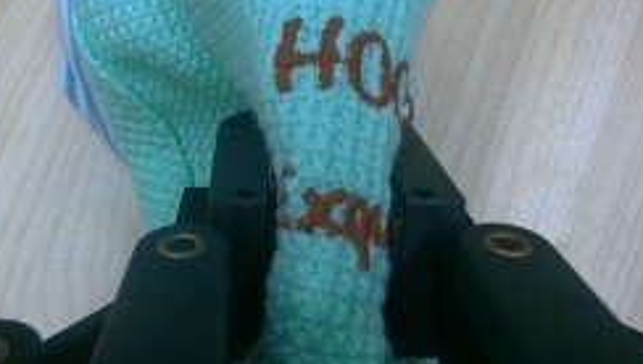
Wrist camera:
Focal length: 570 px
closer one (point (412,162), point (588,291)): point (588,291)
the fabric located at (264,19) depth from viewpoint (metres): 0.085
